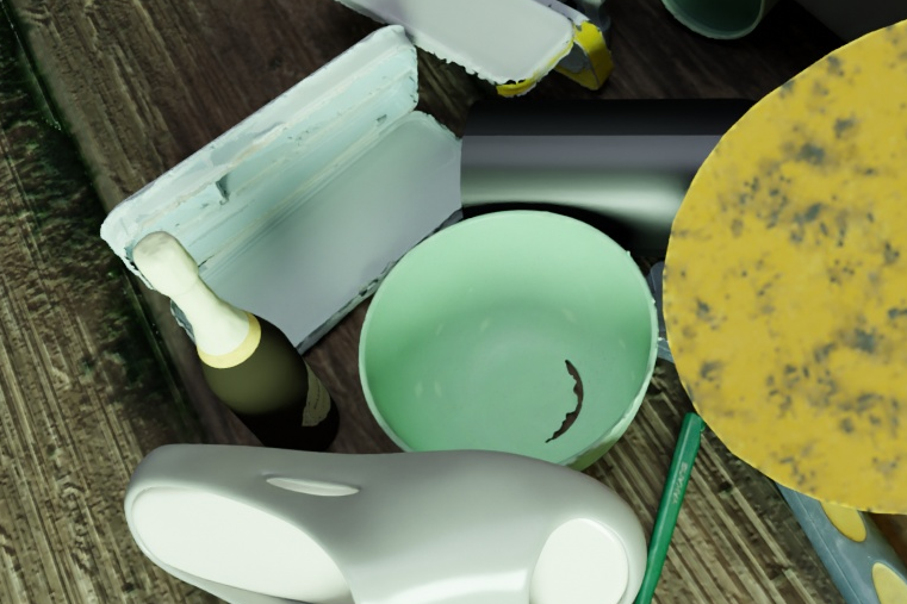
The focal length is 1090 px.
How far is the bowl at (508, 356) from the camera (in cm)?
56.6
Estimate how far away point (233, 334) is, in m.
0.513
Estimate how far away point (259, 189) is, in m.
0.584
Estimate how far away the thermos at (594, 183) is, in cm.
60.0
